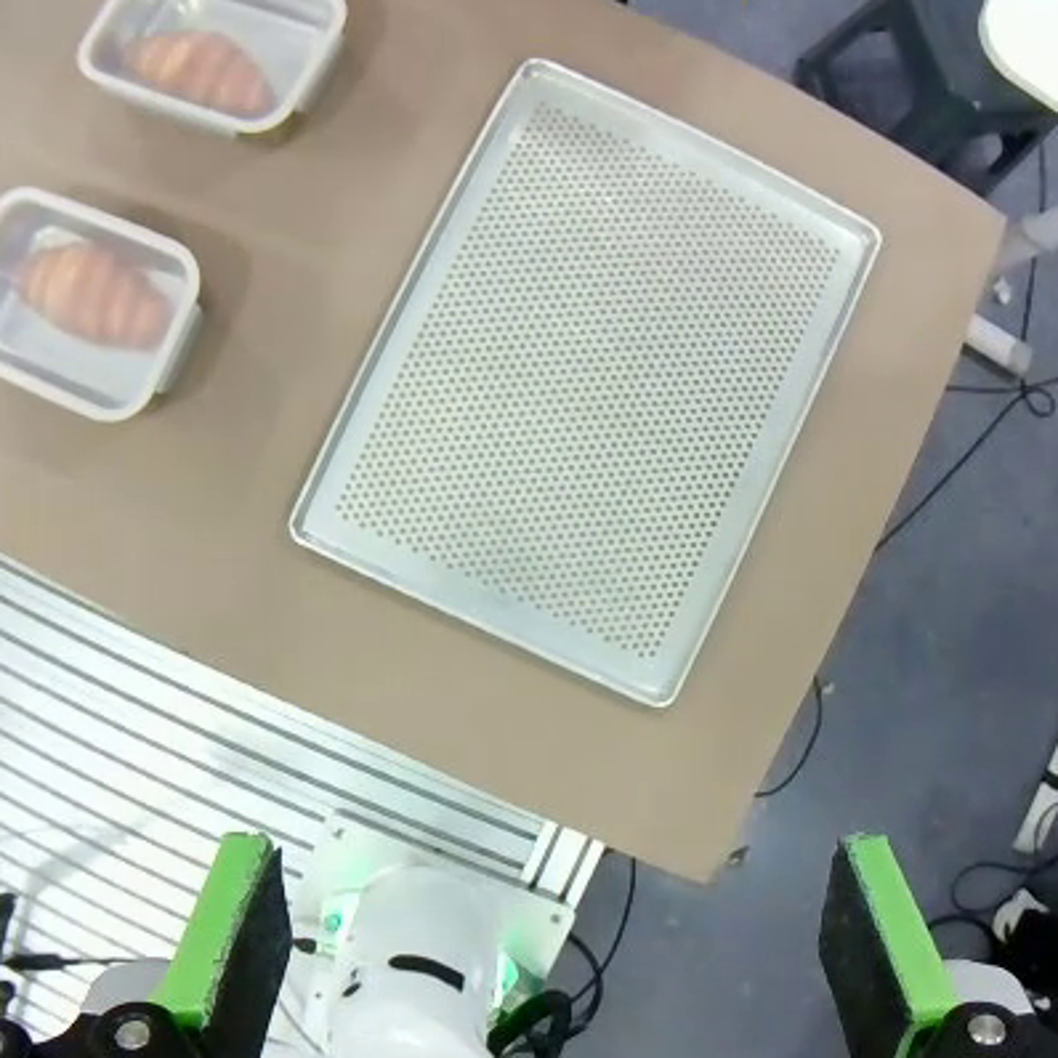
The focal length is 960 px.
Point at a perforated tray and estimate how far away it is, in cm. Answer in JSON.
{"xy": [564, 429], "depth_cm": 68.7}
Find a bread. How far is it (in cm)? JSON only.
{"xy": [192, 65], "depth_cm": 60.5}
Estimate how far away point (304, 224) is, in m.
0.67
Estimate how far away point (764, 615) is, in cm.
70.9
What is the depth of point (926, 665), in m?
1.65
